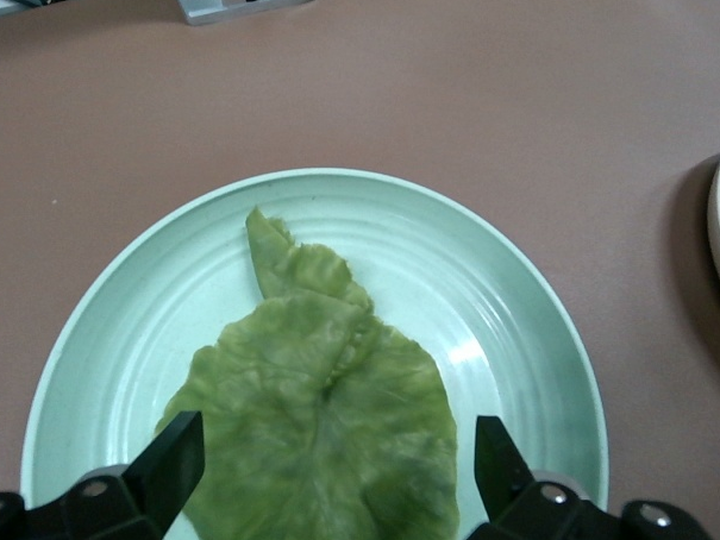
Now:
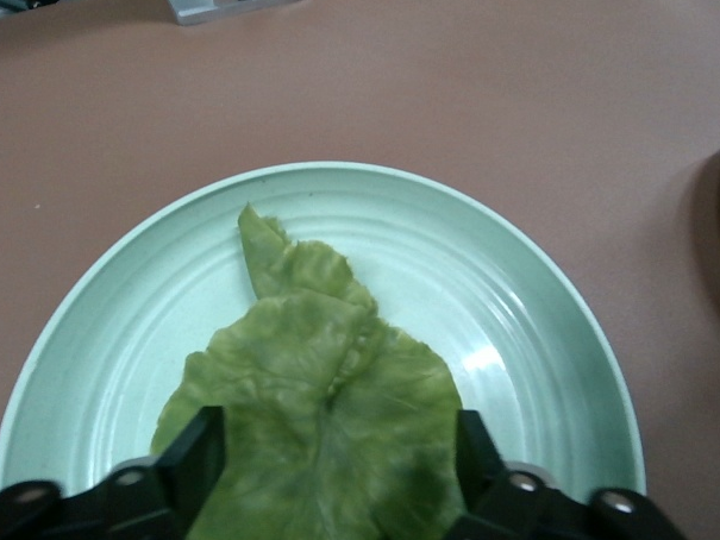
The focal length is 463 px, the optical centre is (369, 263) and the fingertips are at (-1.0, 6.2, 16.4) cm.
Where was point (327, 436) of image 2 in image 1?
[324, 423]
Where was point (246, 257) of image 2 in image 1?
[253, 256]
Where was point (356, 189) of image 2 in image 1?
[356, 195]
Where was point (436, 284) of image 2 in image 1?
[428, 285]
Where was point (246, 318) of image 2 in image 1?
[253, 315]
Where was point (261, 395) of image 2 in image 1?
[264, 385]
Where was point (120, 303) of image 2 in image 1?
[136, 298]
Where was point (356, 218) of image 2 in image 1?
[355, 221]
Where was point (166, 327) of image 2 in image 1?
[177, 320]
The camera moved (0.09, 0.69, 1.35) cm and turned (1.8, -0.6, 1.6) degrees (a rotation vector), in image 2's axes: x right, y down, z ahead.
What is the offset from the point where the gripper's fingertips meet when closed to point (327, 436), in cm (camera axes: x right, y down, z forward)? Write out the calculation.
Same point in image 1: (324, 423)
Lens distortion: small
Without the rotation = (324, 423) rotated by (-1.8, 0.6, -1.6) degrees = (333, 440)
Shift in x = 333 - 327 = 6 px, too small to triangulate
Depth ≈ 15.3 cm
Right of the camera = (x - centre x) × depth / focal length = (327 - 369) × 15.3 / 463 = -1.4 cm
Down from the camera = (y - centre y) × depth / focal length = (436 - 263) × 15.3 / 463 = 5.7 cm
Offset = (right, down, depth) - fingertips = (-1.4, 5.7, 15.3) - (-1.0, 6.2, 16.4) = (-0.4, -0.5, -1.1) cm
Between the fingers? yes
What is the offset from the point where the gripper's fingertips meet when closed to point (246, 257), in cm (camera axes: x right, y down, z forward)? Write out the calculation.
Same point in image 1: (253, 256)
Lens distortion: small
Without the rotation = (253, 256) rotated by (-1.8, 0.6, -1.6) degrees = (258, 274)
Shift in y = 274 - 257 = 17 px
Pixels from centre = 274 - 263 = 11 px
Depth = (focal length × move down - pixels from centre × move ahead) / shift = (463 × 0.69 - 11 × 1.35) / 17 = (319.47 - 14.85) / 17 = 304.62 / 17 = 17.9 cm
Right of the camera = (x - centre x) × depth / focal length = (246 - 369) × 17.9 / 463 = -4.8 cm
Down from the camera = (y - centre y) × depth / focal length = (257 - 263) × 17.9 / 463 = -0.2 cm
Offset = (right, down, depth) - fingertips = (-4.8, -0.2, 17.9) - (-1.0, 6.2, 16.4) = (-3.8, -6.4, 1.5) cm
Between the fingers? no
